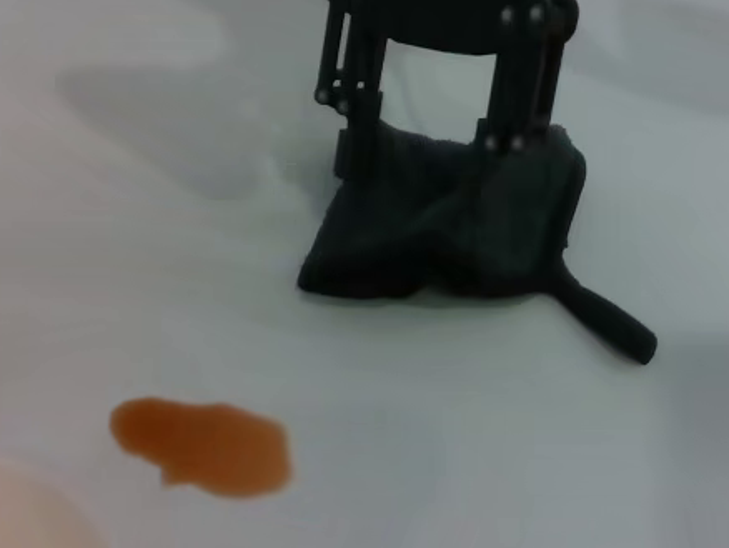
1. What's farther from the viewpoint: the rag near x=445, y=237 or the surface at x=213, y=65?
the surface at x=213, y=65
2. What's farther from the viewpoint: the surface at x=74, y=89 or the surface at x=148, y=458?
the surface at x=74, y=89
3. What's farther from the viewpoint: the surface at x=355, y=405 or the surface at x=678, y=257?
the surface at x=678, y=257
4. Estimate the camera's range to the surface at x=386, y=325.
35.9 centimetres
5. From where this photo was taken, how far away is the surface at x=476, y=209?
37.3 centimetres
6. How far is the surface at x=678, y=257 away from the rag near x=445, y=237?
11.6 centimetres
